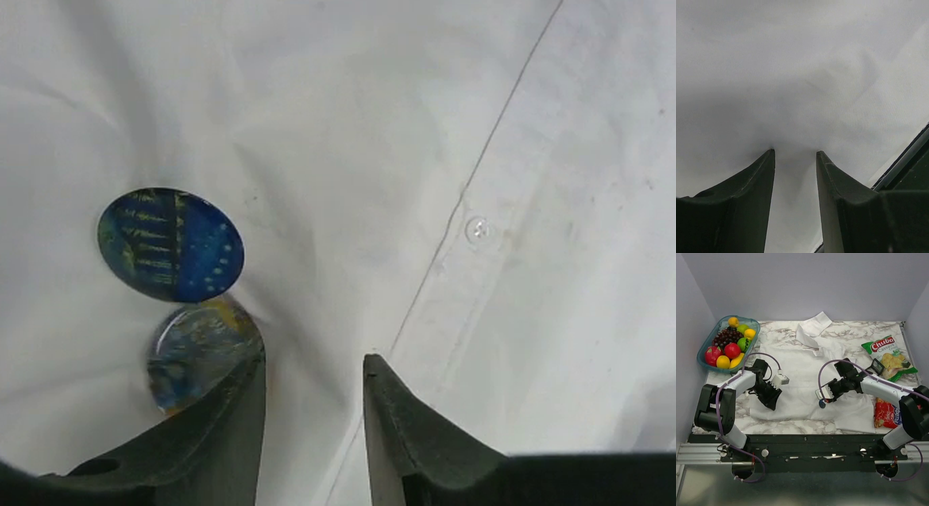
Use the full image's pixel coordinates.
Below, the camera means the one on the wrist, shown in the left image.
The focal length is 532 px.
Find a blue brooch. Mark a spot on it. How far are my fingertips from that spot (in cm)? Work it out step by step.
Where the fingertips would meet: pixel (312, 368), depth ~ 14.9 cm
Blue brooch: pixel (170, 244), depth ~ 17.1 cm
Ahead = object depth - fingertip depth = 17.1 - 14.9 = 2.2 cm
Right of the fingertips ~ -4.7 cm
Down from the fingertips ~ -3.7 cm
Distance = sqrt(ahead**2 + right**2 + down**2) = sqrt(2.2**2 + (-4.7)**2 + (-3.7)**2) = 6.4 cm
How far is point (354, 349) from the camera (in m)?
0.22
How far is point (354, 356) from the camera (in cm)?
21.8
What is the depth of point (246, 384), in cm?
11.8
